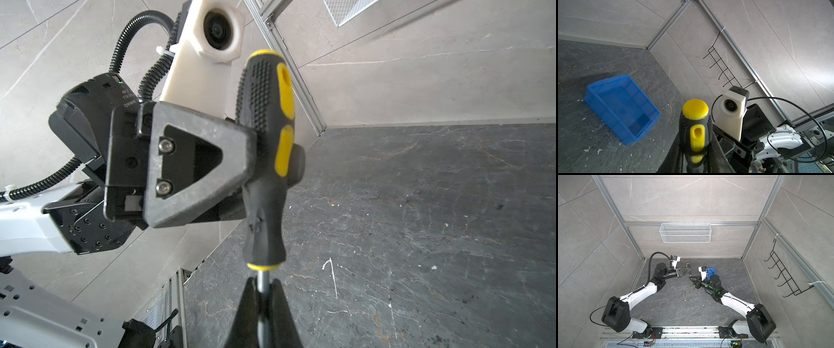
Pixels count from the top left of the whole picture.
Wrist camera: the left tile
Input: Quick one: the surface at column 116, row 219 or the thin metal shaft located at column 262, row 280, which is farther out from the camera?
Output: The surface at column 116, row 219
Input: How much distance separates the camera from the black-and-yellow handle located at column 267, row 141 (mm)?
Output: Around 73mm
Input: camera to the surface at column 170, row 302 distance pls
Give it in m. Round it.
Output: Around 0.56m
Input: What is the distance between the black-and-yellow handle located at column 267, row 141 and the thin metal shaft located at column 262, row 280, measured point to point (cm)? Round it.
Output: Around 5cm
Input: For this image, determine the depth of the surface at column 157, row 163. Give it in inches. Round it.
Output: Around 4in
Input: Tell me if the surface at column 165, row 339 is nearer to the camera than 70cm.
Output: Yep
